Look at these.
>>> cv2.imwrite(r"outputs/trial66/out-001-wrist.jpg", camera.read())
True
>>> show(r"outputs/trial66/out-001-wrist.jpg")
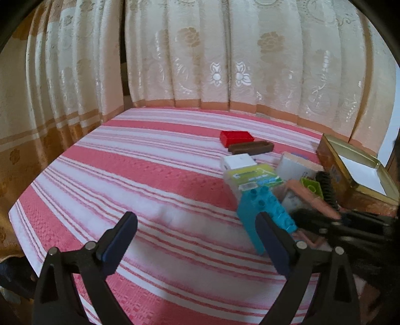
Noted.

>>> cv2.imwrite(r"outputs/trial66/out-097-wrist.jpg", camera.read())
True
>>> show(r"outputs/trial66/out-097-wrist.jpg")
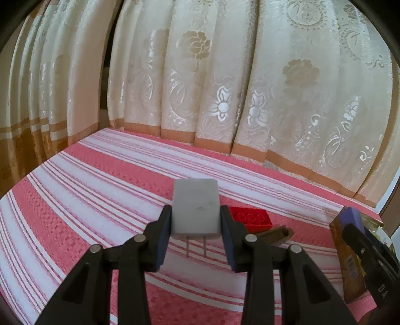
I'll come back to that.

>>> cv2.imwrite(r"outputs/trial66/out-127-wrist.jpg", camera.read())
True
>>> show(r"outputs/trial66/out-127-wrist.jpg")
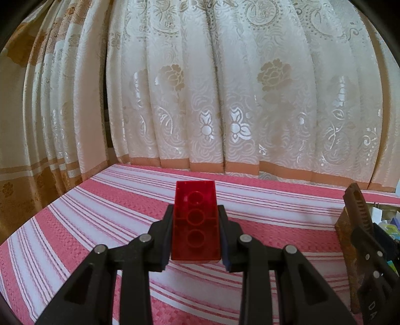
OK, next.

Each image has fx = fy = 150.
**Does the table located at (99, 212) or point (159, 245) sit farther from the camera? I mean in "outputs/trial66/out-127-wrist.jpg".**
table located at (99, 212)

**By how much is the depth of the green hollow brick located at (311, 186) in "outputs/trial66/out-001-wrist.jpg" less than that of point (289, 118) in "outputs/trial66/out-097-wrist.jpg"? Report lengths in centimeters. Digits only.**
15.7

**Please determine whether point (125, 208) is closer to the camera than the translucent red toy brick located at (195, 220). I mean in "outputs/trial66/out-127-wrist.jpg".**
No

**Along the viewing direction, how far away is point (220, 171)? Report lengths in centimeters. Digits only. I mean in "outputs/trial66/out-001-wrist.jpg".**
24.0

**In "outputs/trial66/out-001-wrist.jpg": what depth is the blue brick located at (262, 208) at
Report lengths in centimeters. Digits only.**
13.4

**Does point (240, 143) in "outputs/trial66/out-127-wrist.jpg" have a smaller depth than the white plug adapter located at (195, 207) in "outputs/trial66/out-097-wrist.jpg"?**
No

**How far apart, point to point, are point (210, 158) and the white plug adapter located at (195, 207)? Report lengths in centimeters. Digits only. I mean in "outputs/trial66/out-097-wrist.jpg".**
25.2

